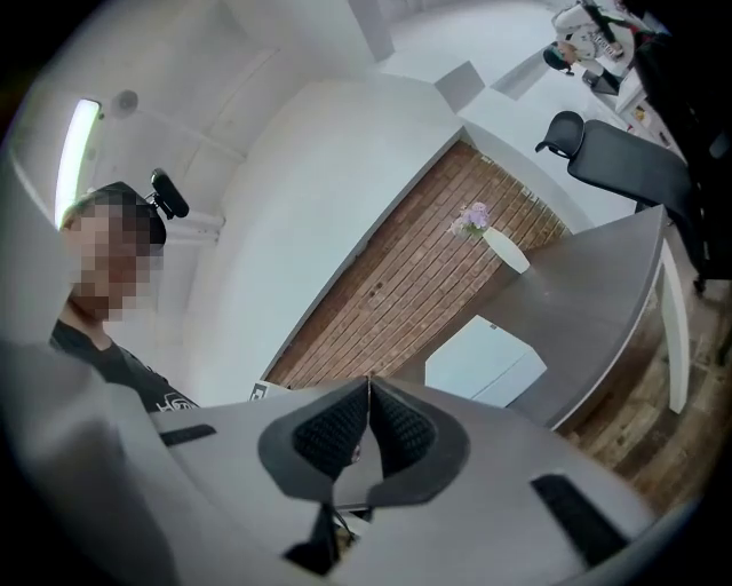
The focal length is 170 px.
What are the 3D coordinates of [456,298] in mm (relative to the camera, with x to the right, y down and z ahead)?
(481, 46, 914)

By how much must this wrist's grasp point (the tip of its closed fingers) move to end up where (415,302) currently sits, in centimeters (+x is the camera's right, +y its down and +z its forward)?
(26.7, 2.1, 88.5)

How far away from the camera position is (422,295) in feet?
3.206

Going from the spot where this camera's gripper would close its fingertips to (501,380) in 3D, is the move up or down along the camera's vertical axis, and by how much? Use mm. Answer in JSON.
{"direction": "down", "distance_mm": 97}

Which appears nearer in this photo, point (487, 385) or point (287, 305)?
point (487, 385)

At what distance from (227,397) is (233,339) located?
961mm

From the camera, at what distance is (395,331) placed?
1.033 metres

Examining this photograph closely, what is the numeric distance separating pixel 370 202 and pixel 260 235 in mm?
923

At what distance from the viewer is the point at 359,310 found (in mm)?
1104

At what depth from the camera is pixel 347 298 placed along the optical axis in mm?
1129

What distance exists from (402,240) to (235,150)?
1897 mm

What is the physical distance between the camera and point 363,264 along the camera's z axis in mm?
1086

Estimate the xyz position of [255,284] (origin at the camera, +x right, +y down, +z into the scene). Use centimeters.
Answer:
(-91.7, -4.5, 122.6)

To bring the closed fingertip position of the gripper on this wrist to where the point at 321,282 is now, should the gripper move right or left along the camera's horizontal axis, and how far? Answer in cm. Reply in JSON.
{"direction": "left", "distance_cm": 29.2}

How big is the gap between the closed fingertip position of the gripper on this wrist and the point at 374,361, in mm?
1057

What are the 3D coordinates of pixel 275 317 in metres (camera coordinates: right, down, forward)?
(-0.703, 0.202, 1.164)

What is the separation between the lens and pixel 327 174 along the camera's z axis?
0.999m

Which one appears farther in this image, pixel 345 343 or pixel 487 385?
pixel 345 343

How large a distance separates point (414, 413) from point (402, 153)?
3.798 ft

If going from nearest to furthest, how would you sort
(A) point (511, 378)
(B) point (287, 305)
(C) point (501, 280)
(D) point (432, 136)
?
(A) point (511, 378)
(C) point (501, 280)
(D) point (432, 136)
(B) point (287, 305)

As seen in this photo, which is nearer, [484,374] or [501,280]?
[484,374]

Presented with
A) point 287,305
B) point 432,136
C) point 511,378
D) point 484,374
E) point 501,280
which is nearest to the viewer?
point 511,378

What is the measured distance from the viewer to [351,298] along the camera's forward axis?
1.119 m

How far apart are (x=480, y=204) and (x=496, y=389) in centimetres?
60.9

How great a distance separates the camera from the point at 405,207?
3.247ft

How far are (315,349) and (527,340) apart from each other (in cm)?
124.9

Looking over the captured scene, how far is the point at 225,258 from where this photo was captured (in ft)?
4.548
